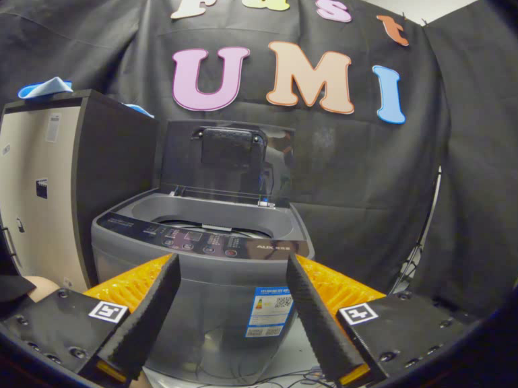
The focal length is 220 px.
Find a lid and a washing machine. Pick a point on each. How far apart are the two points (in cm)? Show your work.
Lid: at (228, 157), depth: about 55.3 cm
Washing machine: at (217, 215), depth: about 49.4 cm
Gap across the image: about 15.9 cm
Depth gap = 55.3 - 49.4 = 5.9 cm
Distance = sqrt(gap across the image^2 + depth gap^2) = sqrt(15.9^2 + 5.9^2) = 17.0 cm
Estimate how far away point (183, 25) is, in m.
0.745
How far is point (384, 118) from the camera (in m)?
0.717
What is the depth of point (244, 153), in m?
0.548
